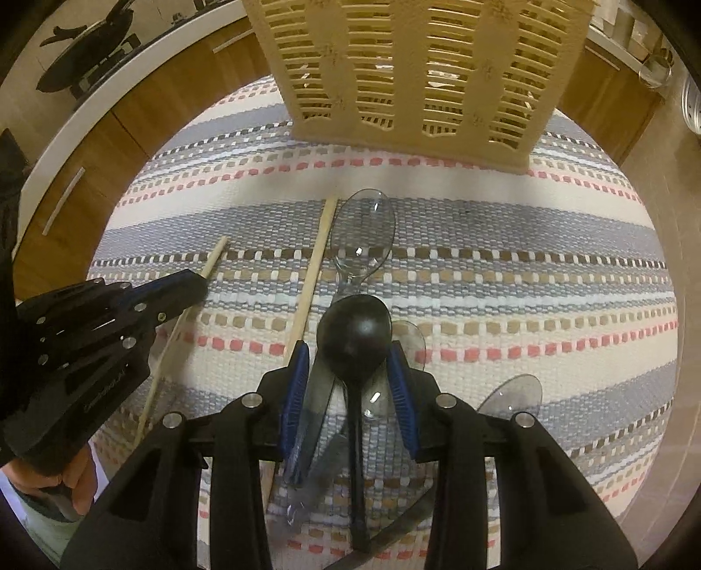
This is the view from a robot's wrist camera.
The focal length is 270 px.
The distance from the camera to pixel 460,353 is 0.128 m.
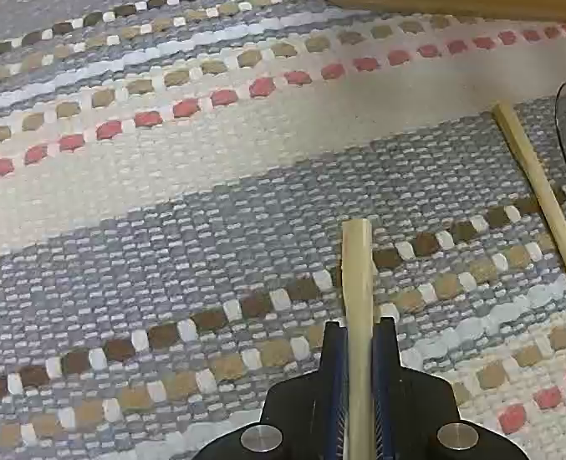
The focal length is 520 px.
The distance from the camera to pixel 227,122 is 0.161 m.
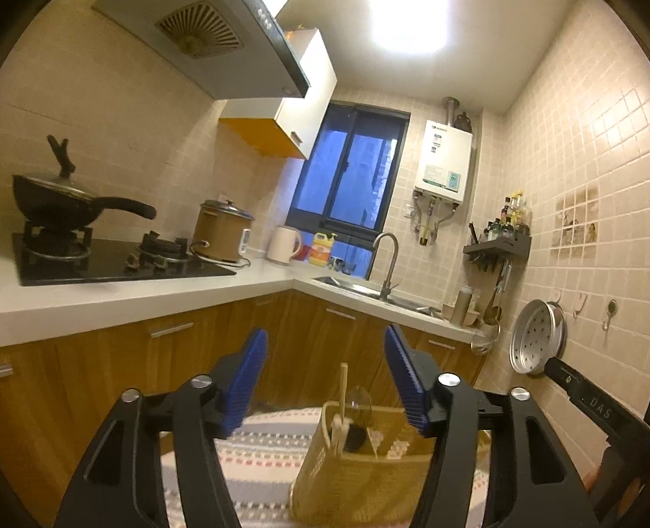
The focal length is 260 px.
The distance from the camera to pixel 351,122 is 1.808 m.
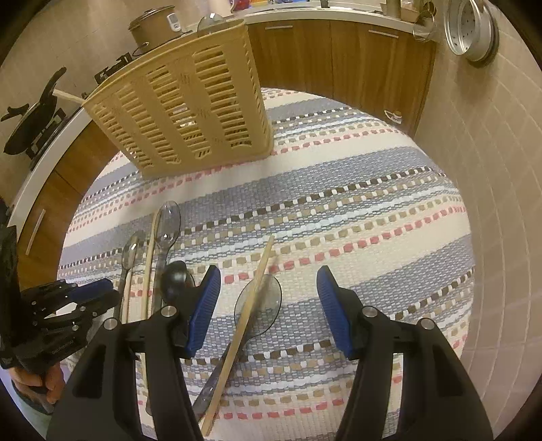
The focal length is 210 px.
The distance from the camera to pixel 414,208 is 0.169 m.
